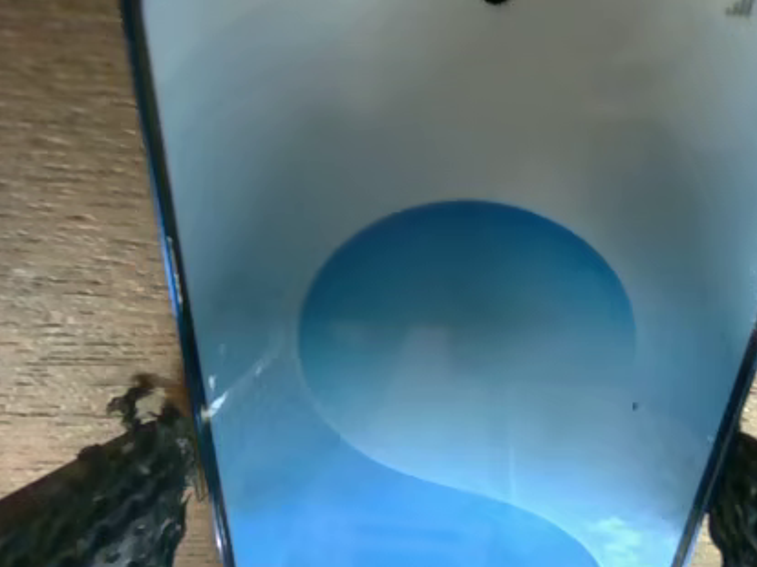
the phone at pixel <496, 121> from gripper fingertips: 2.2 inches
